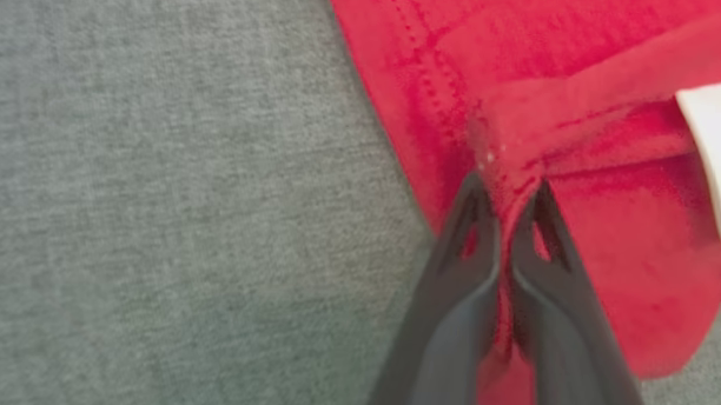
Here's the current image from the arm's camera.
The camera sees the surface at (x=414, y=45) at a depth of 11.6 cm.
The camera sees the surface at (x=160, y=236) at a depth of 11.5 cm.
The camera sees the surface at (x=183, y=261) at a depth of 11.5 cm.
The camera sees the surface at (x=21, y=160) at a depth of 11.4 cm.
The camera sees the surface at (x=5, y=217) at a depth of 11.4 cm.
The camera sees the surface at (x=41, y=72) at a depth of 11.5 cm.
